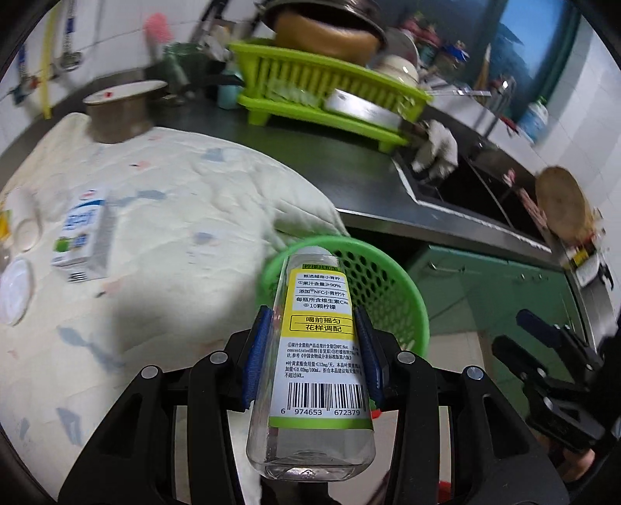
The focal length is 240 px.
Is the surface at (295, 148) farther from the camera than the surface at (336, 317), or is it the other way around? Use a full sentence.
For the surface at (295, 148) versus the surface at (336, 317), the deeper object is the surface at (295, 148).

which of the surface at (429, 167) and the surface at (271, 97) does the camera see from farther away
Use a full sentence.
As for the surface at (429, 167) and the surface at (271, 97), the farther away is the surface at (429, 167).

Is the surface at (493, 369) set back farther from the camera than the surface at (193, 86)? Return a boolean.
true

Find the depth of the surface at (357, 319). Use a full sentence.
Relative to the camera, the surface at (357, 319) sits at a depth of 10.7 centimetres.

I want to know how far the surface at (357, 319) is from the surface at (295, 148). Use a full sentence.
distance from the surface at (357, 319) to the surface at (295, 148) is roughly 38.5 centimetres

